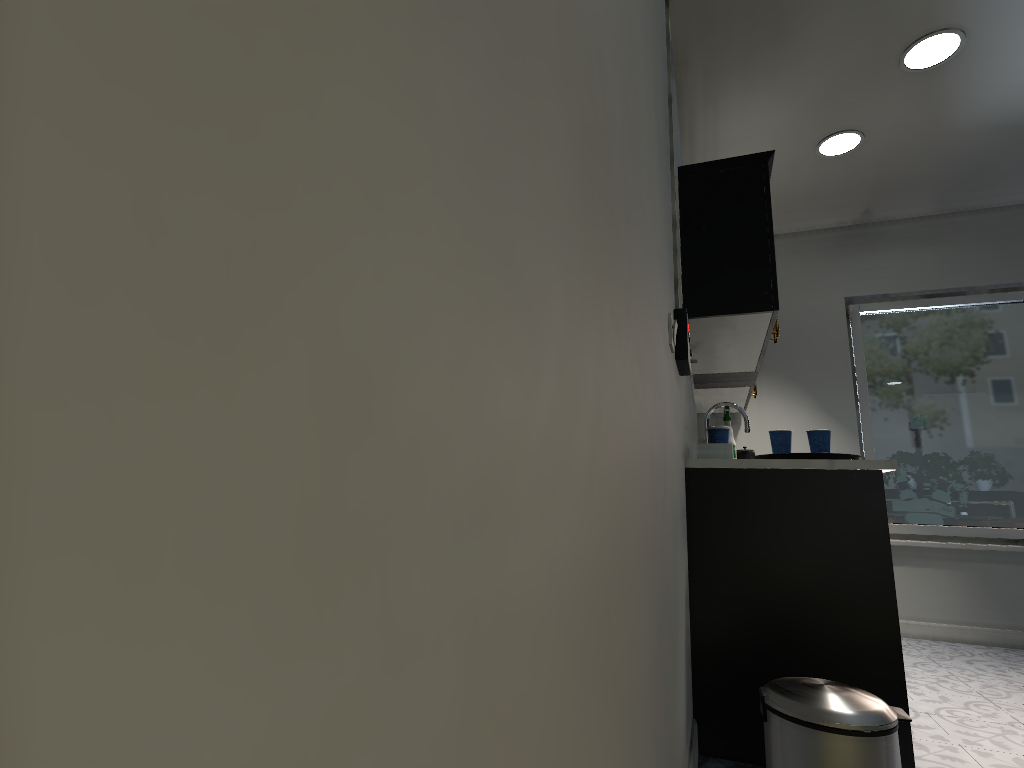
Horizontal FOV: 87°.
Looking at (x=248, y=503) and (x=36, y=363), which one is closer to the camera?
(x=36, y=363)

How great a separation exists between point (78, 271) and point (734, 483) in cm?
191.2

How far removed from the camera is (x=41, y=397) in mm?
79

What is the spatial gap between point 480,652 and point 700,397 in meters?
3.376

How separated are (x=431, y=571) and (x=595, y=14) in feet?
1.897

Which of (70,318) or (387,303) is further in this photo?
(387,303)

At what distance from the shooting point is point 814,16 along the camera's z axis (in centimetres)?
227.7

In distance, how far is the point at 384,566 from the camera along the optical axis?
0.518 ft

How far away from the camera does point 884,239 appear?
382.9cm

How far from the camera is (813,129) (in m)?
2.953

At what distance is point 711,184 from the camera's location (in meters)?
2.026

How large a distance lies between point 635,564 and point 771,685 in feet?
2.630

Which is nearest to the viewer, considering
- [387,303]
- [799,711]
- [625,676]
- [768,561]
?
[387,303]

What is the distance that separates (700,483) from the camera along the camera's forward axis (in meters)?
1.818

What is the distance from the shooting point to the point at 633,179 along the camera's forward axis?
0.795 meters

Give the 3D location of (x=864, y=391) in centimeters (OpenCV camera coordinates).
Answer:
(245.2, 5.2, 372.8)

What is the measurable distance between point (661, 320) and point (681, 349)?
1.411 ft

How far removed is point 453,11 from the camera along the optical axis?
220 mm

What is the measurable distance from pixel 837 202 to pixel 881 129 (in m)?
0.751

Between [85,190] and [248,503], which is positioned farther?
[248,503]

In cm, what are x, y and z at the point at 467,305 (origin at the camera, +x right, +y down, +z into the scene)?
(-1.8, -3.2, 22.1)

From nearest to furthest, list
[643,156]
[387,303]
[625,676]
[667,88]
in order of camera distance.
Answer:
[387,303], [625,676], [643,156], [667,88]

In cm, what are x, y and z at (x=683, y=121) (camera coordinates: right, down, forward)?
(93.6, -143.3, 292.6)
